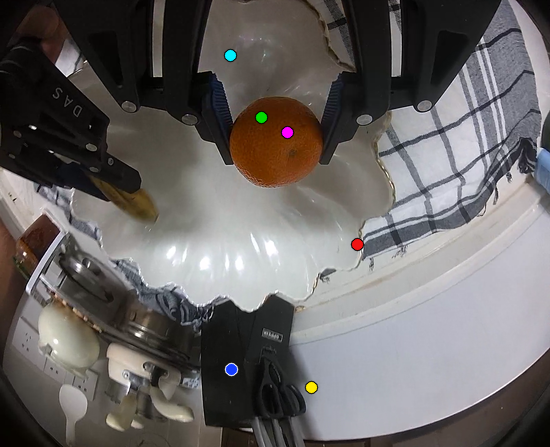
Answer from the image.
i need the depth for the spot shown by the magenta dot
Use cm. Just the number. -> 9
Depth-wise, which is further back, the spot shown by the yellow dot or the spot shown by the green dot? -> spot shown by the yellow dot
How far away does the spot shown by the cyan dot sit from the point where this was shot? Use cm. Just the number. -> 13
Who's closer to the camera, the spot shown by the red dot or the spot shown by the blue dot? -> spot shown by the red dot
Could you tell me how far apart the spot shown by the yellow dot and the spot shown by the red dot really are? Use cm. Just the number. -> 27
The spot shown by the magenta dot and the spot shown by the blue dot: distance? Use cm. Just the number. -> 29
